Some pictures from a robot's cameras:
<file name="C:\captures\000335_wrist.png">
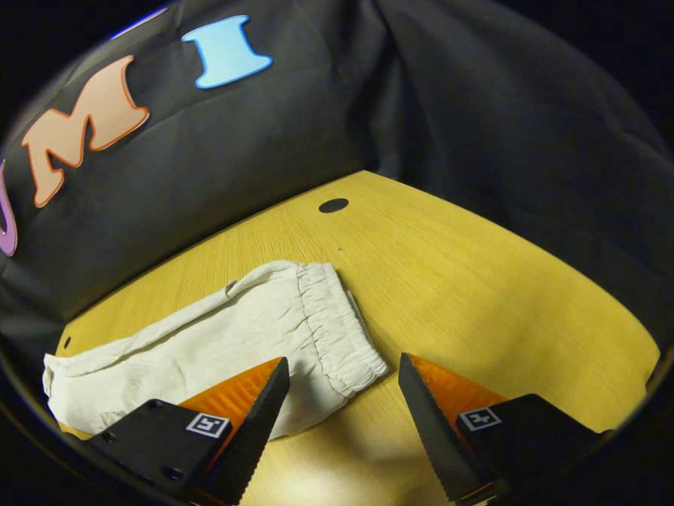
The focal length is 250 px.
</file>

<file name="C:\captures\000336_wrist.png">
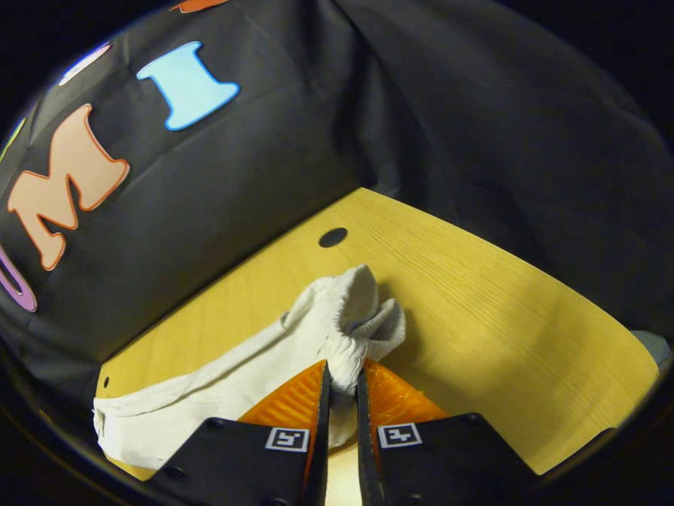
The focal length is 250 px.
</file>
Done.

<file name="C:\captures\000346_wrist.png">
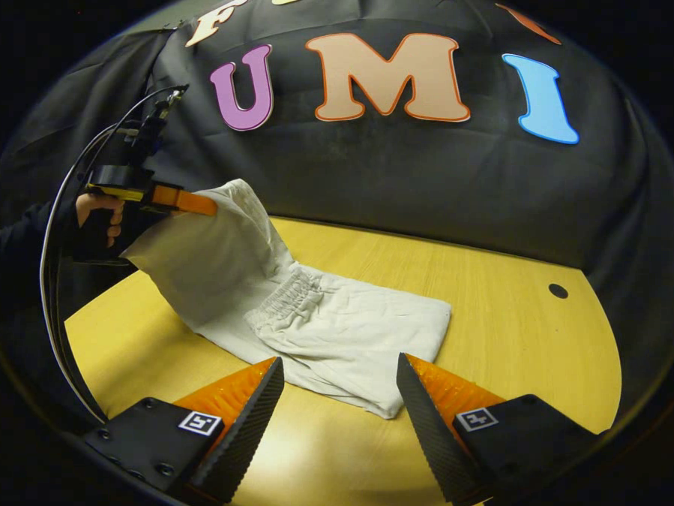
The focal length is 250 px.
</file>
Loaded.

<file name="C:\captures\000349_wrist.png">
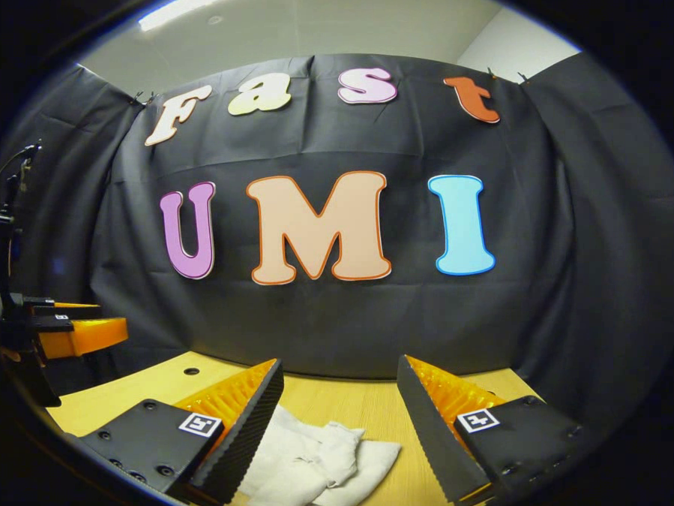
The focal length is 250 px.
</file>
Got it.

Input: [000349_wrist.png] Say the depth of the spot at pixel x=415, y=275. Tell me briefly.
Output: It's 561 millimetres away.
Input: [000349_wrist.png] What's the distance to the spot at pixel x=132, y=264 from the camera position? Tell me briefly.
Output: The camera is 670 millimetres from the spot at pixel x=132, y=264.
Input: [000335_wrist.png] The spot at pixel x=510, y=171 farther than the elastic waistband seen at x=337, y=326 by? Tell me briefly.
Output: That's about 183 millimetres.
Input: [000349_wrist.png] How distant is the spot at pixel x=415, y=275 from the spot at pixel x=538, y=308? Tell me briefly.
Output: Just about 410 millimetres.
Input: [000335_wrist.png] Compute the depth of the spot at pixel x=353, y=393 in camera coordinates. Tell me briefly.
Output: That's 135 millimetres.
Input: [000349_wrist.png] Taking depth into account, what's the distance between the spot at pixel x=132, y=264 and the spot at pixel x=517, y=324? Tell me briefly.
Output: Roughly 1312 millimetres in a straight line.
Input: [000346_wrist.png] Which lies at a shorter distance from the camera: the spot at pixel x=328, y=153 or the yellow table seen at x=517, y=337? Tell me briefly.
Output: The yellow table seen at x=517, y=337 is nearer.
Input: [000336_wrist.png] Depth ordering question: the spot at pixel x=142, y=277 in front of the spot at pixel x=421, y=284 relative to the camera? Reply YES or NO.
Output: NO.
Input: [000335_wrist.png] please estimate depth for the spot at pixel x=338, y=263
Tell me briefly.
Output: Approximately 286 millimetres.
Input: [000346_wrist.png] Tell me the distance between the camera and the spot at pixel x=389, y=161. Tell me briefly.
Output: 539 millimetres.
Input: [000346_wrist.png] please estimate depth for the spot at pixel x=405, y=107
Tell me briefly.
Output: It's 441 millimetres away.
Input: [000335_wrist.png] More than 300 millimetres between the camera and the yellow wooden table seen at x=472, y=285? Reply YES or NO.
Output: NO.
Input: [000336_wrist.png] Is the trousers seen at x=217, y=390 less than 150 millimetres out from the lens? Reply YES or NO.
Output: NO.
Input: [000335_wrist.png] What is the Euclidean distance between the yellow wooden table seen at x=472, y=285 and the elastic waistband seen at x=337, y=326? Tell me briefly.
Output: Just about 132 millimetres.
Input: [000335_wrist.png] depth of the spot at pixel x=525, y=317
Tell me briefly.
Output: I'd say 148 millimetres.
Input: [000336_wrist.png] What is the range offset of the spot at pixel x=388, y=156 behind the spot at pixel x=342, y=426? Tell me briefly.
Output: That's about 456 millimetres.
